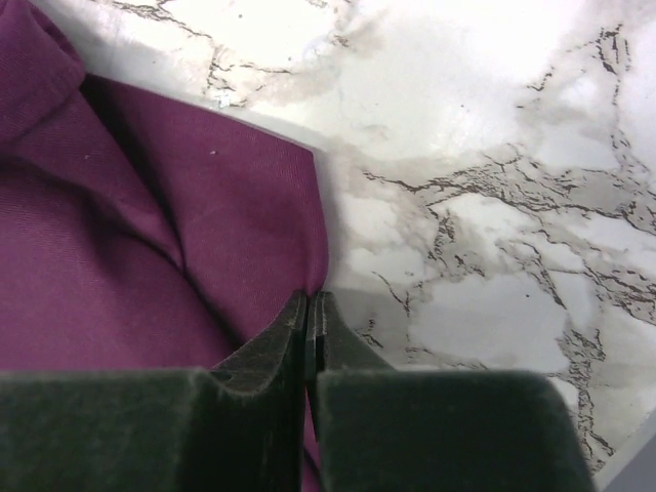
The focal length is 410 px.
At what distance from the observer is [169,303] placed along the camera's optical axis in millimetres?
148

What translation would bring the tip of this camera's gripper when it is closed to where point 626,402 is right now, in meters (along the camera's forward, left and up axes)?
(0.000, -0.118, -0.040)

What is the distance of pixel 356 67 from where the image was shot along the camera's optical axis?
0.417ft

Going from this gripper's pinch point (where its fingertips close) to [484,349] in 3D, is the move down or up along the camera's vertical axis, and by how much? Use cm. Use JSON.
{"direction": "down", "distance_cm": 2.0}

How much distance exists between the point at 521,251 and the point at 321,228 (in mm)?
69

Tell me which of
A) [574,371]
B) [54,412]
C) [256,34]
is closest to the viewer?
[54,412]

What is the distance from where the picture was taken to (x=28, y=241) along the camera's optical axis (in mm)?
139

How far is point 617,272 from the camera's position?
0.444 feet

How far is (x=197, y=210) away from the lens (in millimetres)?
146

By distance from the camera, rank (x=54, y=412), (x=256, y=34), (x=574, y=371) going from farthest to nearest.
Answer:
(x=574, y=371) → (x=256, y=34) → (x=54, y=412)

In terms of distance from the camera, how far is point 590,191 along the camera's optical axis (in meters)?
0.13

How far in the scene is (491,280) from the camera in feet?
0.47

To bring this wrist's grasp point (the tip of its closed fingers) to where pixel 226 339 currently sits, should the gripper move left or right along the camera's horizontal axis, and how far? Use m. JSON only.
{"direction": "left", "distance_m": 0.034}

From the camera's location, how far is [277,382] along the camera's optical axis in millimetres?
70

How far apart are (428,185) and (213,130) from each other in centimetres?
7.5

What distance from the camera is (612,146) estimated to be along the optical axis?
0.12 m

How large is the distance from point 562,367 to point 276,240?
0.379 ft

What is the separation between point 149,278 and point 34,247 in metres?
0.04

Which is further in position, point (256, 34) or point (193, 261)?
point (193, 261)

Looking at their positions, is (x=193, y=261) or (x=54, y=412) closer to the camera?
(x=54, y=412)

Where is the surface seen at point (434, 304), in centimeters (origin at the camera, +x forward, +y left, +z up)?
(14.8, -3.8, -2.1)

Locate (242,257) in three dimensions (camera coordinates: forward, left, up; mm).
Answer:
(149, 32, -4)

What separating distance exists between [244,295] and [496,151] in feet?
0.33

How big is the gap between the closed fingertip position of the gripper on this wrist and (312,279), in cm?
0.8

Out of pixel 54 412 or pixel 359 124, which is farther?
pixel 359 124

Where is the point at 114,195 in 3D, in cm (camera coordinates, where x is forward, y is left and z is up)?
(13.7, 7.4, 1.8)

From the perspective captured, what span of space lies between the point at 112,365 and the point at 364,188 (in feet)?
0.38
